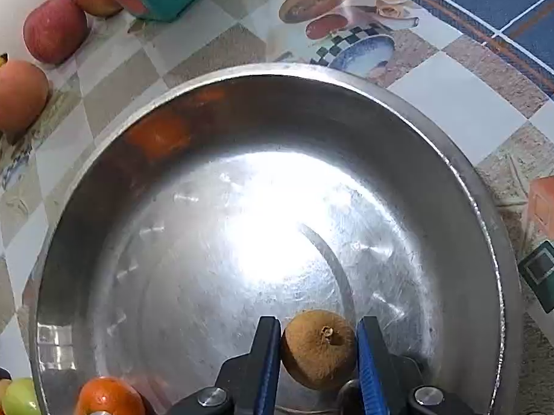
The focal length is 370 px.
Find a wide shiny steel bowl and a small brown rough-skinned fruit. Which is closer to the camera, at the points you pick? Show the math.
Wide shiny steel bowl: pixel (280, 190), depth ~ 17.5 cm
Small brown rough-skinned fruit: pixel (317, 339), depth ~ 11.2 cm
Compare the depths: 11.2 < 17.5
Answer: small brown rough-skinned fruit
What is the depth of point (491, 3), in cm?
17.8
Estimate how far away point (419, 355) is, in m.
0.137
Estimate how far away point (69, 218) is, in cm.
17.6
